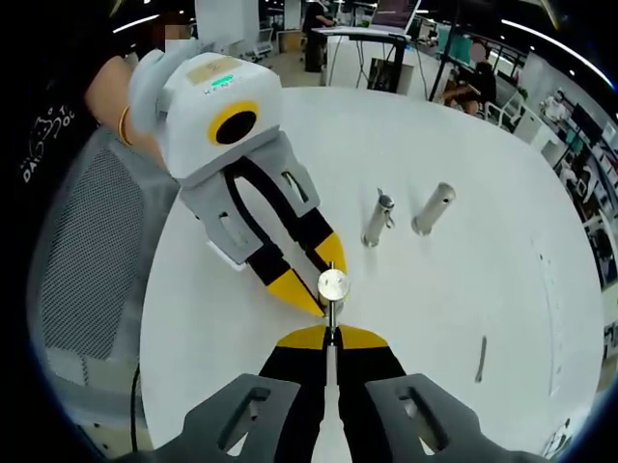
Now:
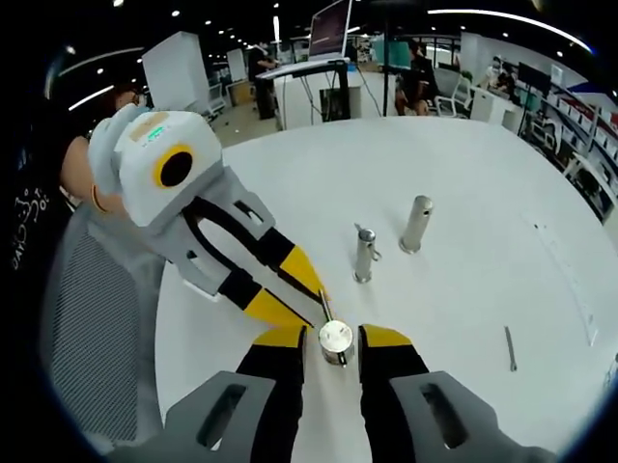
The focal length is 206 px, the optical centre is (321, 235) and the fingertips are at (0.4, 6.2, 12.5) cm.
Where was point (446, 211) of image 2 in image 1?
[464, 207]
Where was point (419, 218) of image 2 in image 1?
[437, 203]
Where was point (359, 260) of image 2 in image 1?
[372, 223]
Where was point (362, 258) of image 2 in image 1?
[375, 222]
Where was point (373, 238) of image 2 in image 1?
[391, 206]
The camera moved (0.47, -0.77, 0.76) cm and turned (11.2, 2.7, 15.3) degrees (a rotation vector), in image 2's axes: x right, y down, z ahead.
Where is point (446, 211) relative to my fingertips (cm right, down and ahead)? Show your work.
Match in image 1: (464, 207)
Lens distortion: too large to triangulate
Depth ≈ 24.6 cm
Right of the camera ≈ 17.4 cm
Down from the camera ≈ -3.4 cm
Offset = (right, down, depth) − fingertips = (17.4, -3.4, 24.6) − (0.4, 6.2, 12.5) = (17.0, -9.6, 12.1) cm
Is that point where the fingertips would close? no
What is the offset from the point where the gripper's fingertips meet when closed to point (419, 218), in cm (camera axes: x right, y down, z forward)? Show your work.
Match in image 1: (437, 203)
Lens distortion: too large to triangulate
Depth ≈ 17.4 cm
Right of the camera ≈ 9.0 cm
Down from the camera ≈ -1.7 cm
Offset = (right, down, depth) − fingertips = (9.0, -1.7, 17.4) − (0.4, 6.2, 12.5) = (8.6, -7.9, 4.9) cm
Is that point where the fingertips would close? no
